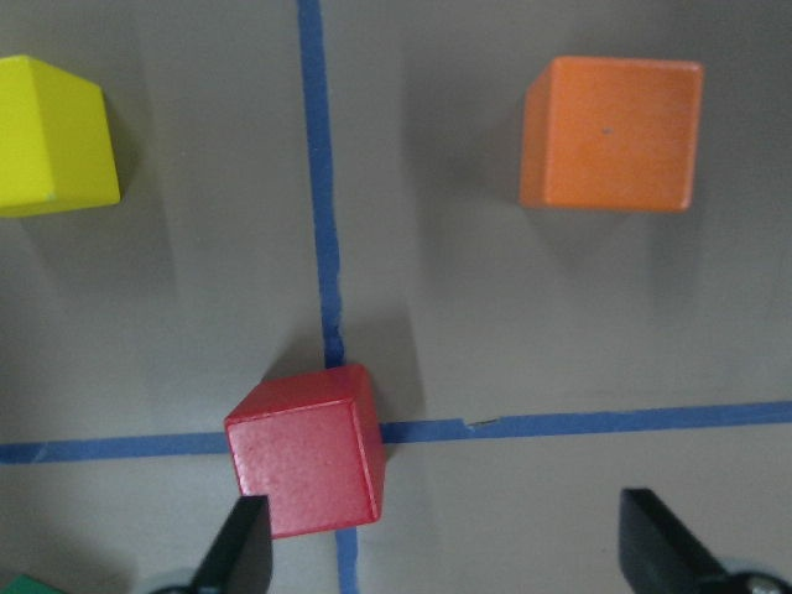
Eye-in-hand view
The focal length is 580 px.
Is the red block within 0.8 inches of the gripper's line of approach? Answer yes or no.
no
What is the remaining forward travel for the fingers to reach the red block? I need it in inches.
1.9
